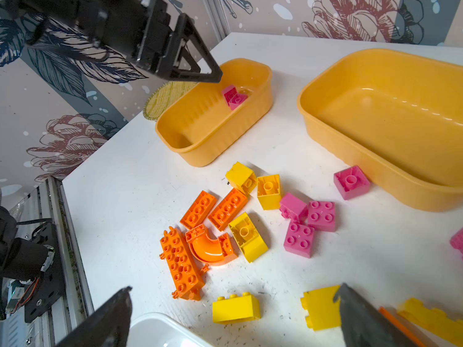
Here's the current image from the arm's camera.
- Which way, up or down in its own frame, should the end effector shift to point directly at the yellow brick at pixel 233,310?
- down
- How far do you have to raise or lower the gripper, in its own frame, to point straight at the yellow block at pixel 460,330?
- 8.9 centimetres down
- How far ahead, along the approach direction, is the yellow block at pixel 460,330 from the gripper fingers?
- ~3.3 centimetres
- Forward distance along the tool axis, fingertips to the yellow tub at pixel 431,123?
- ~23.0 centimetres
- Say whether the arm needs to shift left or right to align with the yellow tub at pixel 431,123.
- right
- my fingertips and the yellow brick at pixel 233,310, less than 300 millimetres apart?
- yes
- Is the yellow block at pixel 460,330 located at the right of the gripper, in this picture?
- yes
